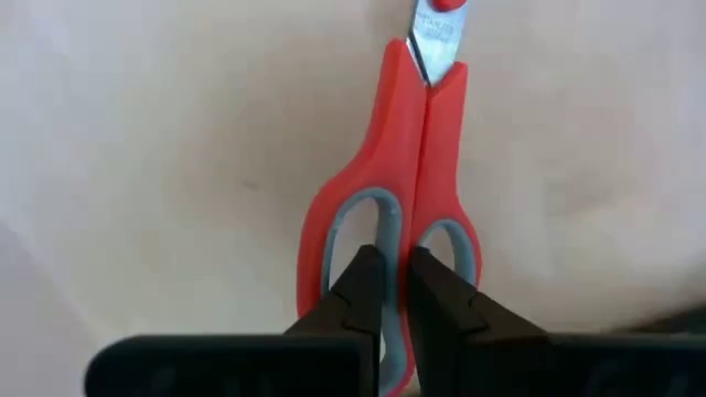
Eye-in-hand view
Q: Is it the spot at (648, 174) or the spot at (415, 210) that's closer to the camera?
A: The spot at (415, 210)
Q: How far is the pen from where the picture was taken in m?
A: This image doesn't seem to have a pen in it.
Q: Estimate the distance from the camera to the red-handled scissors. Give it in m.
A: 0.092m
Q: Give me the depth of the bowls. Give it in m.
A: No bowls in view, so I can't say.
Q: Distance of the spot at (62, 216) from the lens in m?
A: 0.124m
